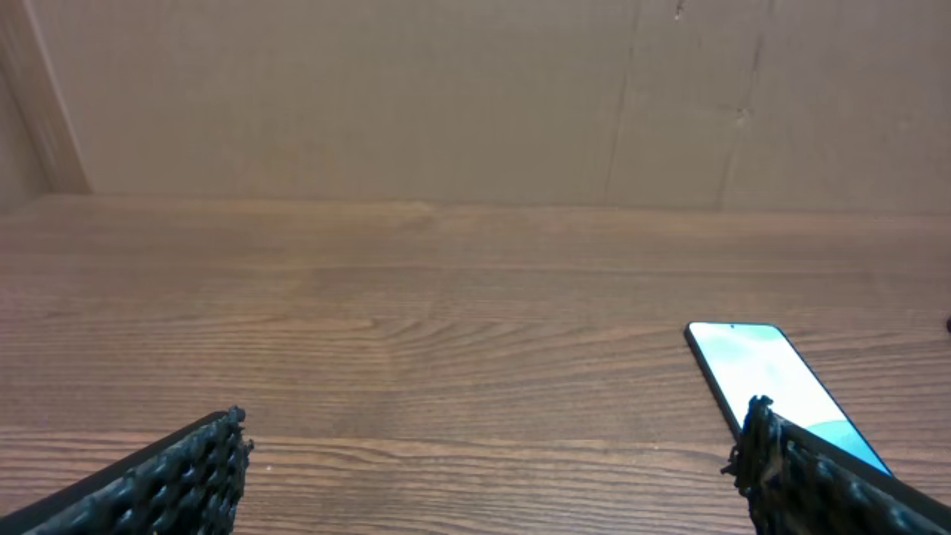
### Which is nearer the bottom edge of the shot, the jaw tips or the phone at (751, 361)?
the jaw tips

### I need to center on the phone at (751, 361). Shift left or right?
right

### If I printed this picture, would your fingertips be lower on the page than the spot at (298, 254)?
yes

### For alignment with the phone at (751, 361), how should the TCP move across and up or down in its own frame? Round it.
right by 0.20m and down by 0.15m

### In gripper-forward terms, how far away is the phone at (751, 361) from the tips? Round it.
0.22m

